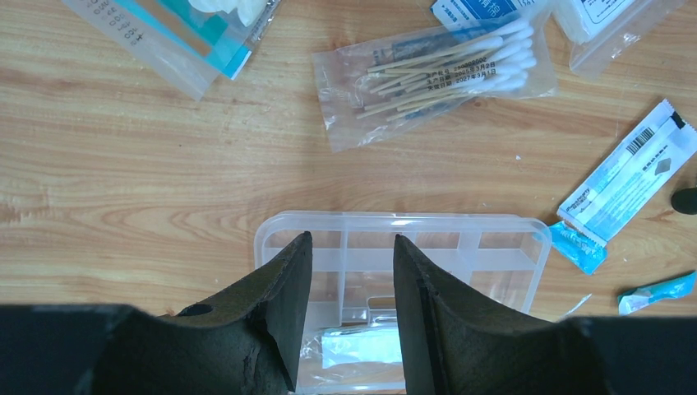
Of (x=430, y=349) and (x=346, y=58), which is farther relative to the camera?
(x=346, y=58)

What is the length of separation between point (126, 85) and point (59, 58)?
34 millimetres

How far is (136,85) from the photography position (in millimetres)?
202

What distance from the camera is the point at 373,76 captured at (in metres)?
0.213

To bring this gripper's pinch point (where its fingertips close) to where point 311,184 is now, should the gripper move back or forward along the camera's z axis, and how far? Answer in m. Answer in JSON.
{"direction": "forward", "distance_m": 0.089}

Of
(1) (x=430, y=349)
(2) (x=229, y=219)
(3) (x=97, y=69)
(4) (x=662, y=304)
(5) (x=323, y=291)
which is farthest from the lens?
(4) (x=662, y=304)

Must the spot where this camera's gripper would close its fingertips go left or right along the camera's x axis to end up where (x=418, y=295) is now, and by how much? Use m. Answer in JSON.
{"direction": "right", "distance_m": 0.018}

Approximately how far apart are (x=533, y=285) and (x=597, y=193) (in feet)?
0.273

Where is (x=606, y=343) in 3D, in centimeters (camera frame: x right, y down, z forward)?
(2.3, 1.3, 3.2)

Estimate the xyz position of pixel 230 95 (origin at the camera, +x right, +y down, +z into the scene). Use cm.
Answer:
(-7.4, -6.3, 21.0)

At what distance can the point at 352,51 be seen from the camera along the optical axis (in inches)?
8.15

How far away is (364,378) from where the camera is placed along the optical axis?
310 millimetres

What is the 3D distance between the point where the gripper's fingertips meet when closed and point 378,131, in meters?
0.096

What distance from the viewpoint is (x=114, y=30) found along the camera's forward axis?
164 mm

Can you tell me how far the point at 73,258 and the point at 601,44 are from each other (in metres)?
0.365

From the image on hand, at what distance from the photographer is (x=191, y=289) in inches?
10.28

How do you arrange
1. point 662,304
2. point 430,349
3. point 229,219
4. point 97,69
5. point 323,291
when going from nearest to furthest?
point 430,349
point 97,69
point 229,219
point 323,291
point 662,304

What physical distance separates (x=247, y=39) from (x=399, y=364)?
0.276 m

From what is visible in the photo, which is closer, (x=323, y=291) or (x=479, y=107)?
(x=479, y=107)

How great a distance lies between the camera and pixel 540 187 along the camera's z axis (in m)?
0.259

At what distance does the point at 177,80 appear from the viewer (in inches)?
7.10

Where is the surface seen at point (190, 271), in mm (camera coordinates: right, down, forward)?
(-119, 51, 255)

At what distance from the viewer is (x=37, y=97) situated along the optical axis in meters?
0.199

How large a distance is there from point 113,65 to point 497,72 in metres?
0.216

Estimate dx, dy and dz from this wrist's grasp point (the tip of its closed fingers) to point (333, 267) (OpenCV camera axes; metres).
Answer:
(-0.015, 0.033, 0.116)

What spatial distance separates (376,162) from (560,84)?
0.428 ft

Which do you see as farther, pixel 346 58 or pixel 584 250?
pixel 584 250
